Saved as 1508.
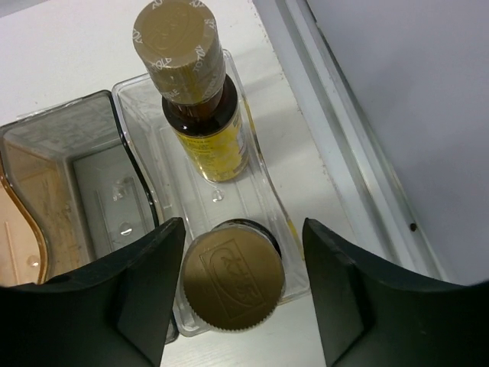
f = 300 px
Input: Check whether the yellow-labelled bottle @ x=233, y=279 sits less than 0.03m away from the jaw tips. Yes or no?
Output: No
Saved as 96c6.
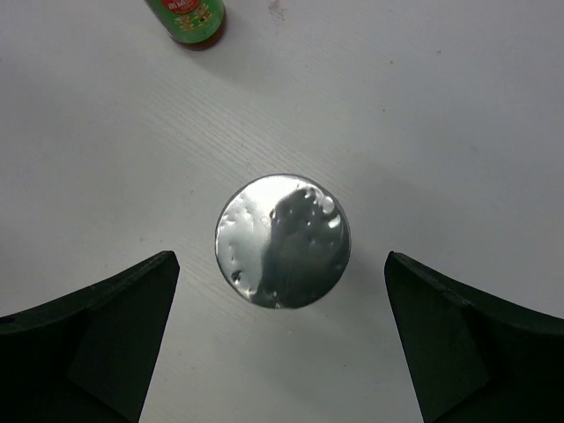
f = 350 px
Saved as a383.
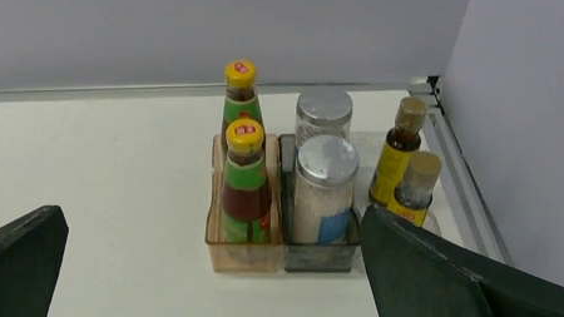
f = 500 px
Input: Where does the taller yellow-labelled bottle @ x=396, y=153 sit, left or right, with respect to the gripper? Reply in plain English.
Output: That's right.
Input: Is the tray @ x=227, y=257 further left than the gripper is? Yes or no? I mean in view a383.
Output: No
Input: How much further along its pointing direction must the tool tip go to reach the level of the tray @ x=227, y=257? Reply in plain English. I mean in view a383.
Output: 0.173m more.
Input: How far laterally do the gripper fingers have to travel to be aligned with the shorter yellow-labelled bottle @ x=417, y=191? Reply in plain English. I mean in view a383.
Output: Best guess: 0.191m to the right.
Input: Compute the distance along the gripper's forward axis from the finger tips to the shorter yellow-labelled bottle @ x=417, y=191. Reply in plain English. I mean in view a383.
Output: It's 0.185m.
